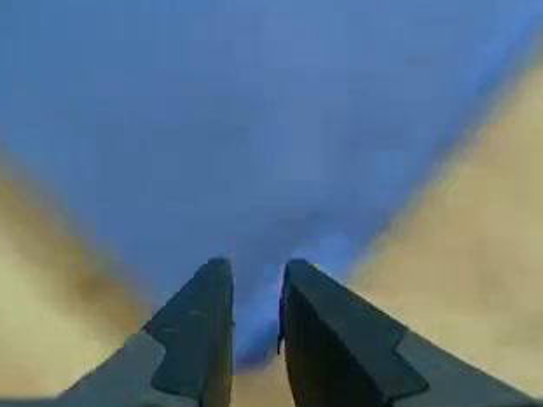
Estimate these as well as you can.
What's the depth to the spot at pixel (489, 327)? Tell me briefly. About 8.1in.
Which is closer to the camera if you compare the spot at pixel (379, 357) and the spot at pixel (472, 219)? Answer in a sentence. Pretty sure it's the spot at pixel (379, 357).
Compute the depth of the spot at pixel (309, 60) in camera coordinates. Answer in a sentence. It's 8.3in away.
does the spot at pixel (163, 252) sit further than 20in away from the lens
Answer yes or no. No.
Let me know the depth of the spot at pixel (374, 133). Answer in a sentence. The camera is 8.2in from the spot at pixel (374, 133).
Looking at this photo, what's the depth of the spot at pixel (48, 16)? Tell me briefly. 8.7in, roughly.
